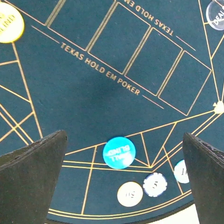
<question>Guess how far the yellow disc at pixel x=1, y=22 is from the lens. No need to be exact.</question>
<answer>0.26 m.</answer>
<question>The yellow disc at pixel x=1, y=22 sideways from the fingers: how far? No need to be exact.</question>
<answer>0.17 m to the left.</answer>
